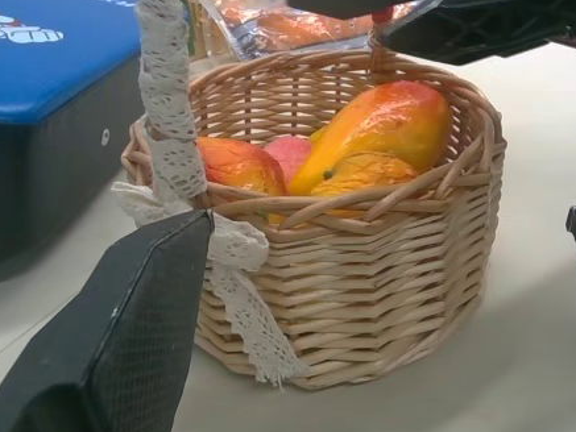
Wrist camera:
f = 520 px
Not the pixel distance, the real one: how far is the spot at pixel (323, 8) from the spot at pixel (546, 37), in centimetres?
About 9.4 cm
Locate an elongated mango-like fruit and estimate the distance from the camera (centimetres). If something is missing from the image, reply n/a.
(378, 131), 27.0 cm
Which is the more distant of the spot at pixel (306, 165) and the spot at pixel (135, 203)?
The spot at pixel (306, 165)
